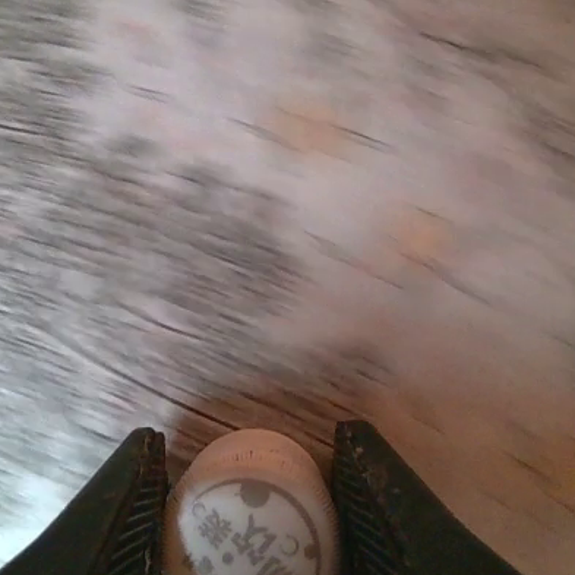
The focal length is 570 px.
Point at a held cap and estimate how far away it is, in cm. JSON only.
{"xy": [249, 527], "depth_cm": 8.5}
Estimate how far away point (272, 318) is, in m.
0.10
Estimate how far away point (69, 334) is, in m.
0.10
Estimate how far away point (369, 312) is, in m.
0.10
